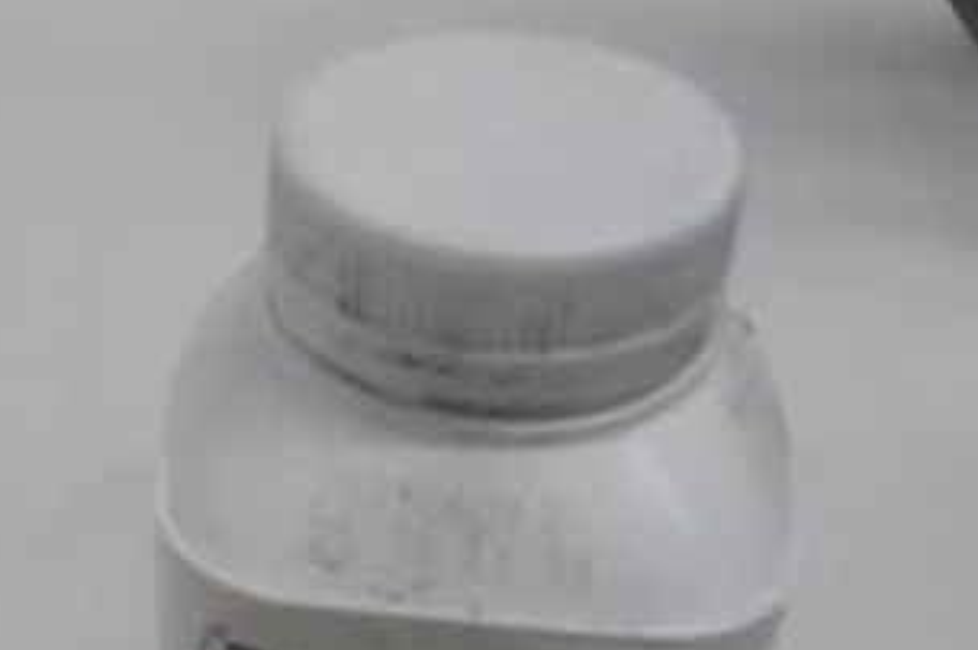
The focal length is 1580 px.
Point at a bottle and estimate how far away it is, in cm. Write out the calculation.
Pixel: (474, 519)
Opposite edges: (162, 550), (770, 638)
Apparent span = √((770 - 162)² + (638 - 550)²) = 614 px
True span ≈ 5.1 cm
Distance from the camera = focal length × true span / apparent span = 1580 × 5.1 / 614 = 13.1 cm
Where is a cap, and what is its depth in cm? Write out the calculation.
Pixel: (503, 207)
Opposite edges: (273, 191), (728, 256)
Apparent span = √((728 - 273)² + (256 - 191)²) = 460 px
True span ≈ 3.7 cm
Distance from the camera = focal length × true span / apparent span = 1580 × 3.7 / 460 = 12.7 cm
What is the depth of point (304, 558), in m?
0.128
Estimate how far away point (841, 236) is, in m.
0.328
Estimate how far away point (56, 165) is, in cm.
35.0
